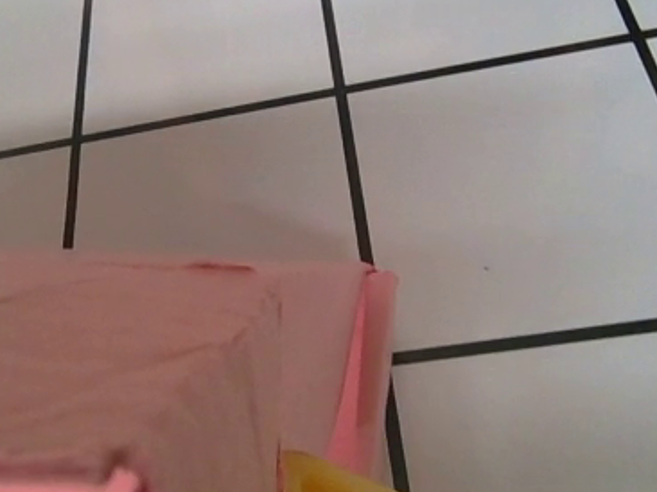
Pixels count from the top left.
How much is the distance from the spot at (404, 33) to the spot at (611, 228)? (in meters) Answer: ~0.10m.
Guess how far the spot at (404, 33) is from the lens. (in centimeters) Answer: ~26cm.
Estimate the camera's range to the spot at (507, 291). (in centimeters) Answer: ~21cm.
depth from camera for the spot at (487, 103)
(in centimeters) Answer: ~24cm.
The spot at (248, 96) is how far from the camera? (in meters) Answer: ~0.26m.
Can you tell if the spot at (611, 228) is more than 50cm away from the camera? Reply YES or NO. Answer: NO.
